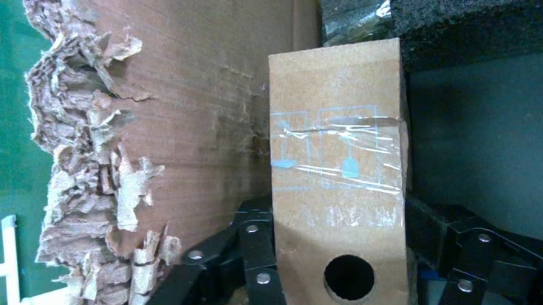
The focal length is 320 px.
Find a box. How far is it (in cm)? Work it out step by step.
Pixel: (337, 127)
Edge pixels: (272, 189), (404, 184)
Size in pixels = √((404 - 272)² + (189 - 184)²) = 132 px
Physical size ≈ 5.2 cm
Distance from the camera = focal length · physical size / size in pixels = 320 · 5.2 / 132 = 12.6 cm
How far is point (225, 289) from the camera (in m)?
0.12
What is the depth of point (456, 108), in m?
0.26
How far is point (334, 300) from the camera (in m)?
0.13
